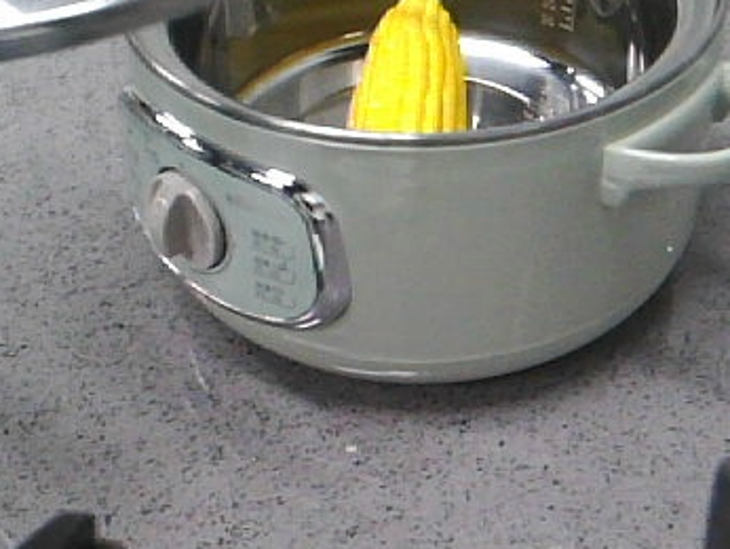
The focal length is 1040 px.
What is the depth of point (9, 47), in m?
0.332
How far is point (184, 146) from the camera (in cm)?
36.4
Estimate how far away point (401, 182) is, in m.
0.337
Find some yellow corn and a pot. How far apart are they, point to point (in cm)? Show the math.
Yellow corn: pixel (414, 85), depth ≈ 42.4 cm
Pot: pixel (446, 256), depth ≈ 35.8 cm
Difference in the image plane ≈ 7.3 cm
Depth difference = 42.4 - 35.8 = 6.6 cm
Straight-line distance = sqrt(difference in the image plane^2 + depth difference^2) = sqrt(7.3^2 + 6.6^2) = 9.8 cm
